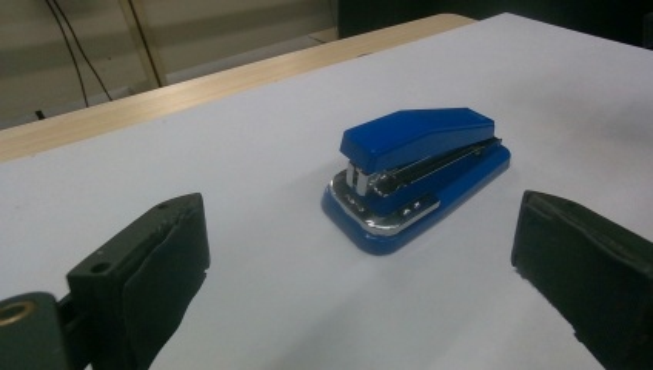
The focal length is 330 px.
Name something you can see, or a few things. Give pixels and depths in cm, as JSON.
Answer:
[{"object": "stapler", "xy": [416, 173], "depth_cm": 19.0}]

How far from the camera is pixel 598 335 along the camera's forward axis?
6.8 centimetres

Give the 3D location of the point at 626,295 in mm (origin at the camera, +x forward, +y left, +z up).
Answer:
(62, -56, -21)

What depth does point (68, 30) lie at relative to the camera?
3.316ft

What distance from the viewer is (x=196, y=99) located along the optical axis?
13.46 inches

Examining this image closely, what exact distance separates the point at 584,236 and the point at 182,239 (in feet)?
0.294

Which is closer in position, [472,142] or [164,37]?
[472,142]

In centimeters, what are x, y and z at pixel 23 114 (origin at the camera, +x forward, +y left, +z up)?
(104.8, 95.5, 22.0)

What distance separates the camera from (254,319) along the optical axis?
152 millimetres

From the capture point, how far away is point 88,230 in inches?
7.47

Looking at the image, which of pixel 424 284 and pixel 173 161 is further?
pixel 173 161

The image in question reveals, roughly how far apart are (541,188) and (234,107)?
243 millimetres

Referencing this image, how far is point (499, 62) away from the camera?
0.365 m

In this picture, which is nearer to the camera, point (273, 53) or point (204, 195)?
point (204, 195)

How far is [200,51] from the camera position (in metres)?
1.332

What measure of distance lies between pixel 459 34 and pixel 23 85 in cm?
124.4

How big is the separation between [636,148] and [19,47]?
4.533 ft

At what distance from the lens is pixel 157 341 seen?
2.74 inches
